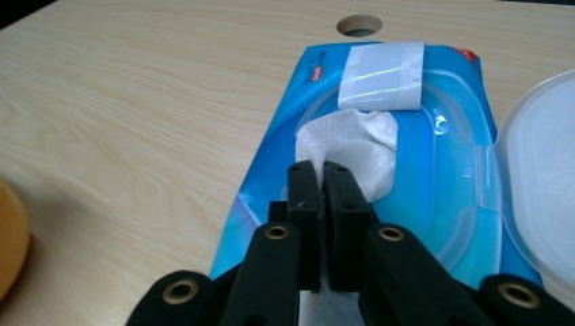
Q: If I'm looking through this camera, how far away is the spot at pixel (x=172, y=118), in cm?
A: 27.6 cm
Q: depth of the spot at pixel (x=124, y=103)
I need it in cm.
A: 30.3 cm
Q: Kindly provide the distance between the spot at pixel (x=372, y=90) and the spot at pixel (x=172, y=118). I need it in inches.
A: 7.7 in
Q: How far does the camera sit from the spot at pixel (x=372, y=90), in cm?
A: 14.8 cm
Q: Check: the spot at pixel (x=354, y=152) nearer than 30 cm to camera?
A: Yes
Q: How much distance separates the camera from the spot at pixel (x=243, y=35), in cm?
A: 35.0 cm
